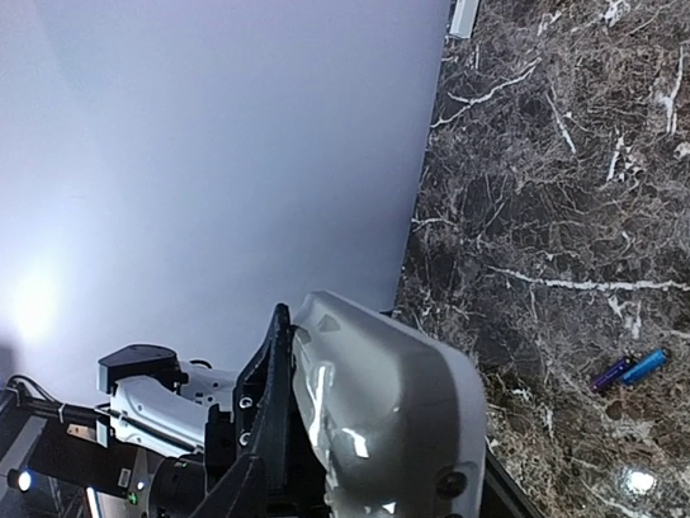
Query: Looking at this photo, what's the depth of the spot at pixel [598, 400]? Answer in a sentence.
Result: From where the picture was taken, the spot at pixel [598, 400] is about 0.297 metres away.
Query: Which is at a greater distance from the camera, the spot at pixel [198, 406] or the spot at pixel [433, 172]? Answer in a sentence.
Result: Comparing the spot at pixel [198, 406] with the spot at pixel [433, 172], the object at greater depth is the spot at pixel [433, 172].
Query: For this image, determine the depth of the spot at pixel [629, 314]. Answer in a sentence.
Result: The spot at pixel [629, 314] sits 0.280 metres from the camera.
Query: What is the depth value of the spot at pixel [27, 203]? Answer in a sentence.
Result: The image puts the spot at pixel [27, 203] at a depth of 0.633 metres.
